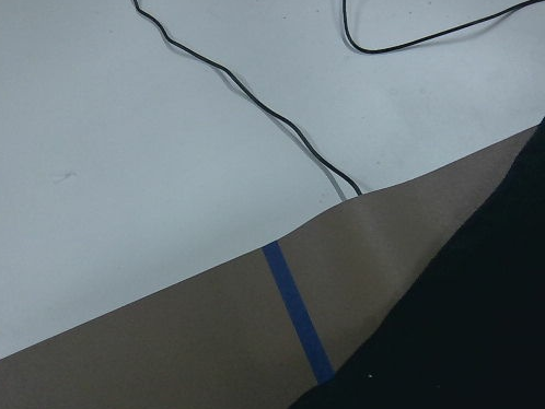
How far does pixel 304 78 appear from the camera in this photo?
0.495 meters

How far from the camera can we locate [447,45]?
19.02 inches

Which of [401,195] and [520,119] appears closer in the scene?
[401,195]

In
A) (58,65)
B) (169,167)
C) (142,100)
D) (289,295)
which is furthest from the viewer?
(58,65)

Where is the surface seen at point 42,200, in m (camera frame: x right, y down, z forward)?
(-0.210, -0.003, 0.477)

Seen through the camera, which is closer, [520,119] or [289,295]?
[289,295]

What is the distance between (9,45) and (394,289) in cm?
52.3

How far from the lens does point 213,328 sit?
0.287m

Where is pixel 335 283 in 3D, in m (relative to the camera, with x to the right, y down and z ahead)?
(0.036, 0.045, 0.286)

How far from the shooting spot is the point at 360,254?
0.949 feet

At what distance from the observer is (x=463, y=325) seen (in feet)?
0.837

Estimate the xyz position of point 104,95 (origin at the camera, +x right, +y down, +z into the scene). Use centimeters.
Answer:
(-16.9, -11.0, 52.7)

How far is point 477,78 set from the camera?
46.0 cm

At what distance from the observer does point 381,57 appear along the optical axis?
19.28 inches

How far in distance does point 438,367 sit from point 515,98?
0.296 meters

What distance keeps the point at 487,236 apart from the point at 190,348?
0.576 ft

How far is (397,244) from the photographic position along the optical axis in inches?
11.37

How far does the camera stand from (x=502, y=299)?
0.256 m

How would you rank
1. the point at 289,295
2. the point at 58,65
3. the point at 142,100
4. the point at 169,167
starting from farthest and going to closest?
the point at 58,65 → the point at 142,100 → the point at 169,167 → the point at 289,295

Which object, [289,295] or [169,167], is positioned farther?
[169,167]

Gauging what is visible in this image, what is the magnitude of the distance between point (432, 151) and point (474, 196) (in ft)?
0.479

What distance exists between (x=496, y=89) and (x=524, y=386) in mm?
299

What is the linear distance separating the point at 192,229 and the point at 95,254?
0.084 meters
